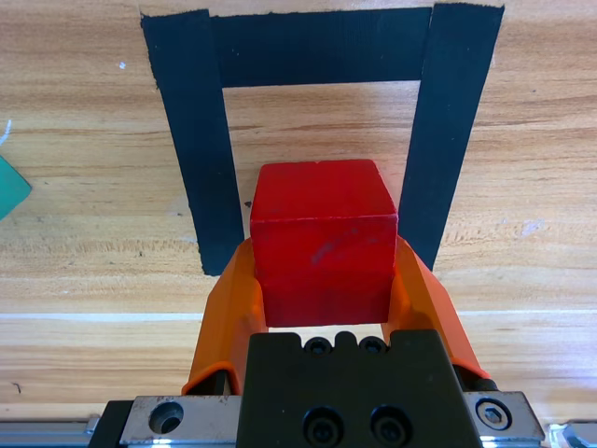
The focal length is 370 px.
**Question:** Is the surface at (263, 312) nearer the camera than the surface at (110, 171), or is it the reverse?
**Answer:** the surface at (263, 312)

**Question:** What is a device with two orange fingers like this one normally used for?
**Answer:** Gripping and picking up objects

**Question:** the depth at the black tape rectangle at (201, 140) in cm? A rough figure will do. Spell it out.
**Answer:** thirteen centimetres

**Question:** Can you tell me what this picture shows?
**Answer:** A gripper with orange fingers holds a red block above a wooden surface marked with strips of black tape, with part of a green object at the left edge.

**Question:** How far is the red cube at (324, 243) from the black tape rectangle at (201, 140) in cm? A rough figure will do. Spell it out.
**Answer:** six centimetres

